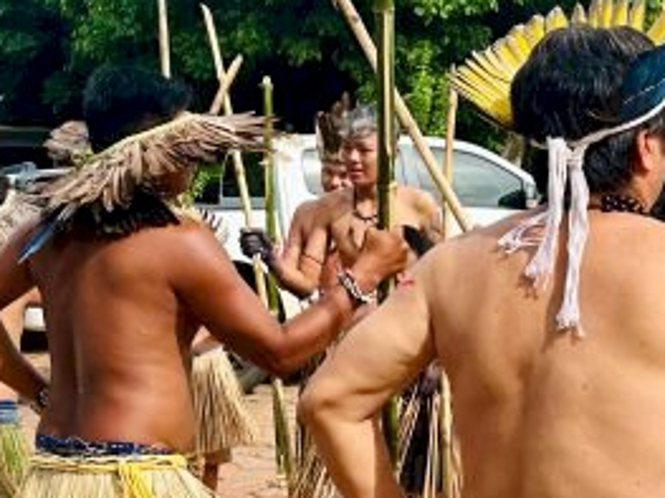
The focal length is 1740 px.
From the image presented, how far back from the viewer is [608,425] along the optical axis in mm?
2560

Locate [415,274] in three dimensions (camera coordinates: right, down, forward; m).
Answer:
(0.13, 0.04, 2.76)

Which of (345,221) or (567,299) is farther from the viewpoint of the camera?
(345,221)

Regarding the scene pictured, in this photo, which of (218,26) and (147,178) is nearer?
(147,178)

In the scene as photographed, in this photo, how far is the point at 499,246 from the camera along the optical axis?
2.68m

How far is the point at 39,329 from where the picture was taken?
49.3ft

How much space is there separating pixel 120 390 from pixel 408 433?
1.37m

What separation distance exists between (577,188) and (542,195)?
0.20 metres

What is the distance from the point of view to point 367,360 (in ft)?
8.88

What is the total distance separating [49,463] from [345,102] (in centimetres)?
240

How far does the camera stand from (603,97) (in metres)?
2.60

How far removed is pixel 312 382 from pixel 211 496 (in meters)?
1.34

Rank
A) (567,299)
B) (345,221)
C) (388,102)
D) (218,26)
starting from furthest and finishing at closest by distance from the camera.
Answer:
(218,26), (345,221), (388,102), (567,299)

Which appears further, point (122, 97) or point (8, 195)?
point (8, 195)

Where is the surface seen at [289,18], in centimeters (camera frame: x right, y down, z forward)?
(-47, -259, 1985)

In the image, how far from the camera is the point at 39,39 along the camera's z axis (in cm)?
2621

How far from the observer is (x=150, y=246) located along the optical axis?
3844mm

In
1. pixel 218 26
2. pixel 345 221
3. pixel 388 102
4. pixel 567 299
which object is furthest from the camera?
pixel 218 26

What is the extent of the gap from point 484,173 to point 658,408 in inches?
384

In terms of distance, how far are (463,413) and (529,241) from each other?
0.29 m

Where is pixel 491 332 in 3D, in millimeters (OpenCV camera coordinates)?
(242, 127, 2631)

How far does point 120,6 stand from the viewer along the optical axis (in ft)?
70.7

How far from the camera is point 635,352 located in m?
2.55
